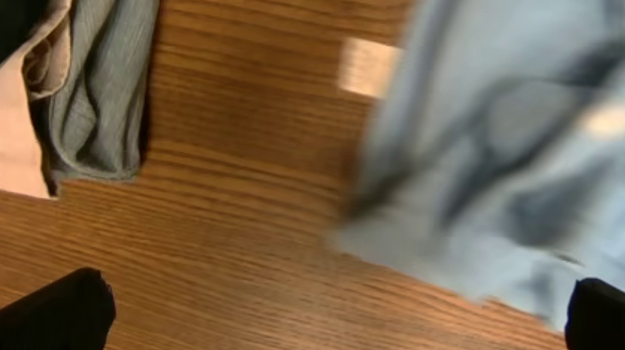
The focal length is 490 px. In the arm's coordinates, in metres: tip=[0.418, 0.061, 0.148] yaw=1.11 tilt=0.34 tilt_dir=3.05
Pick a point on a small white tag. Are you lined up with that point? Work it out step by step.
Small white tag: at (369, 67)
Where the gripper would land: (376, 148)
Gap right in the picture ≈ -0.004 m
Gap up in the picture ≈ 0.040 m
Picture right, in the arm's axes = (cos(yaw), sin(yaw)) = (cos(1.11), sin(1.11)) = (0.445, 0.896)
Picture up, in the arm's axes = (-sin(yaw), cos(yaw)) = (-0.896, 0.445)
Move = gap right × picture right + gap up × picture up = -0.004 × (0.445, 0.896) + 0.040 × (-0.896, 0.445) = (-0.038, 0.014) m
Goal = tip + move = (0.418, 0.061) + (-0.038, 0.014) = (0.380, 0.075) m
Length of the move = √((-0.038)² + 0.014²) = 0.040 m
Lined up (within 0.02 m)? 0.040 ≥ 0.02, so no
